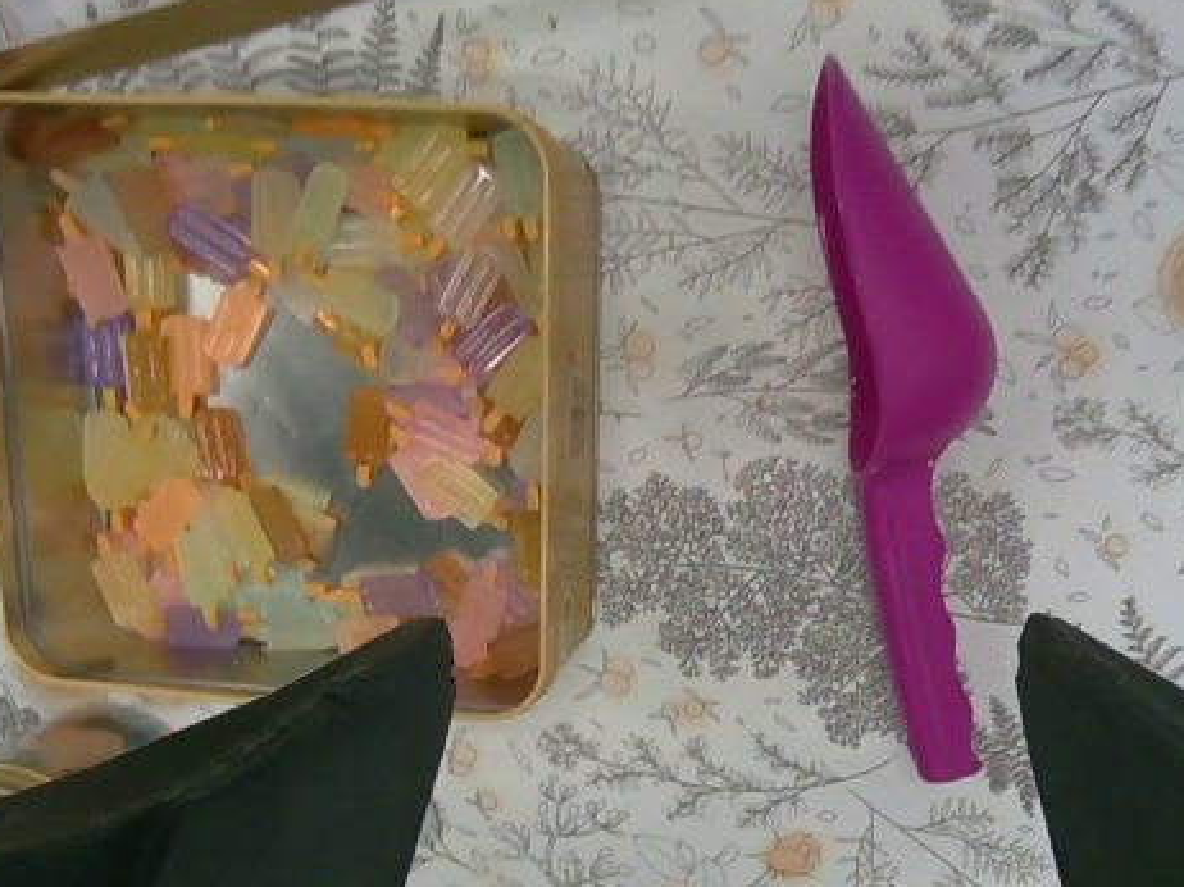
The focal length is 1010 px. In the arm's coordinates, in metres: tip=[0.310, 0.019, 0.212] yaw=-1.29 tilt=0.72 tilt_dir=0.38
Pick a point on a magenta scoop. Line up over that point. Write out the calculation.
Magenta scoop: pixel (911, 314)
Where the gripper would land: (793, 477)
Gap right in the image ≈ 0.034 m
Gap up in the image ≈ 0.054 m
Image right, in the arm's axes = (cos(yaw), sin(yaw)) = (cos(-1.29), sin(-1.29)) = (0.277, -0.961)
Image up, in the arm's axes = (-sin(yaw), cos(yaw)) = (0.961, 0.277)
Move = gap right × image right + gap up × image up = 0.034 × (0.277, -0.961) + 0.054 × (0.961, 0.277) = (0.061, -0.018) m
Target = tip + move = (0.310, 0.019) + (0.061, -0.018) = (0.371, 0.001) m
Length of the move = √(0.061² + (-0.018)²) = 0.064 m
Lined up already (within 0.02 m)? 0.064 ≥ 0.02, so no
